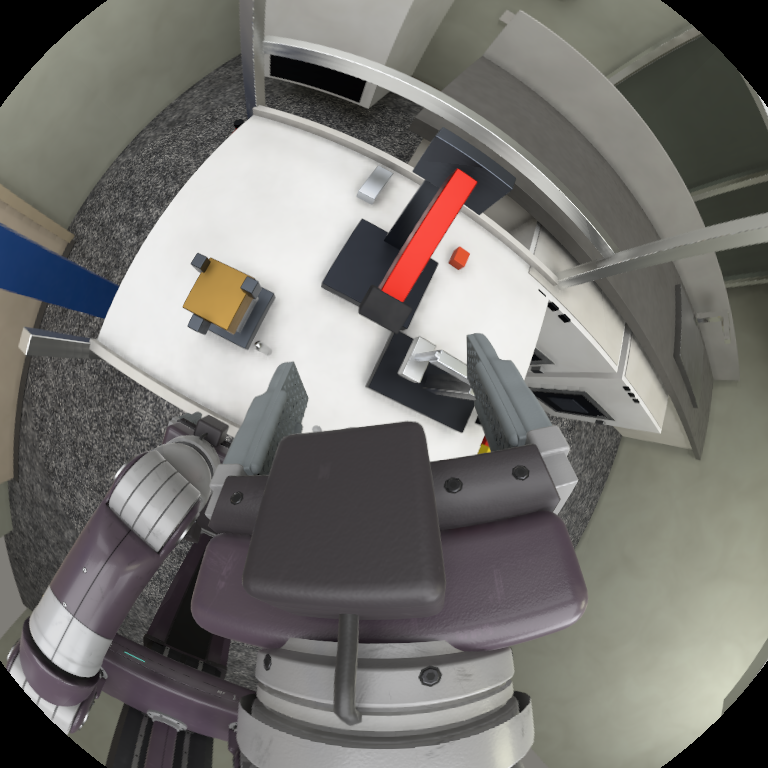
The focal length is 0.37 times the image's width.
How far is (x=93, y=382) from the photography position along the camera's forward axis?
0.981 m

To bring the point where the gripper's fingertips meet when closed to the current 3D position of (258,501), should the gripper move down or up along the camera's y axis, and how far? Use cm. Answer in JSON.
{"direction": "down", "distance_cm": 4.2}

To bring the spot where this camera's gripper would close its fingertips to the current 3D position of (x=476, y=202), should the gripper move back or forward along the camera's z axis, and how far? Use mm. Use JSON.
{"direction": "forward", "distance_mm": 122}

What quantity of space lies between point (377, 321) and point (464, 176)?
0.176 meters

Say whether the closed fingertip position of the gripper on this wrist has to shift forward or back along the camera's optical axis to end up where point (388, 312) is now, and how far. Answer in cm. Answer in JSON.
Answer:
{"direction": "forward", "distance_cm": 10.6}

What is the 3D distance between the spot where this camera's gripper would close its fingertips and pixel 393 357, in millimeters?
362

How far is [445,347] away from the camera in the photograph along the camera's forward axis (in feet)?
1.898

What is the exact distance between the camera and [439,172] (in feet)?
0.847

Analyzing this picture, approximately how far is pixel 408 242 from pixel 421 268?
2.9 cm

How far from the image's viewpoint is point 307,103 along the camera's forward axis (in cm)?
121.2

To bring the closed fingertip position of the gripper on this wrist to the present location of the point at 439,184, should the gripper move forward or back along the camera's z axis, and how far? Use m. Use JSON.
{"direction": "forward", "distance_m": 0.119}

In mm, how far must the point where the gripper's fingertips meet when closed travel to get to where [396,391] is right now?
365

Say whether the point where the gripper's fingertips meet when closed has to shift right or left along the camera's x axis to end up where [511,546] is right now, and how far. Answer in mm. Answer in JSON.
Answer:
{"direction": "right", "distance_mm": 28}

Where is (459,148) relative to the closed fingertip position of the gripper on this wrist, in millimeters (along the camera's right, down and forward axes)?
(78, -232, 57)

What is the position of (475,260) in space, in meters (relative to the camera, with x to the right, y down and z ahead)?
(0.211, -0.285, 0.594)

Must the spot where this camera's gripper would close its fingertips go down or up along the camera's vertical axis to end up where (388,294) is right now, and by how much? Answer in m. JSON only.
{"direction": "up", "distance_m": 0.075}

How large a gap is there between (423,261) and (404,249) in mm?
22

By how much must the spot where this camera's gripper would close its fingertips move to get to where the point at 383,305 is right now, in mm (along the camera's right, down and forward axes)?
(1, -65, 103)

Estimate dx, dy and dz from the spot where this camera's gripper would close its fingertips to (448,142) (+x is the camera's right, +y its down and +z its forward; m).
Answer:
(0.067, -0.237, 0.054)

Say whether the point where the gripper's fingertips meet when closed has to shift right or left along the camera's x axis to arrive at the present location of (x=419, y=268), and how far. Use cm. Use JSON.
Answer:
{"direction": "right", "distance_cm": 3.6}
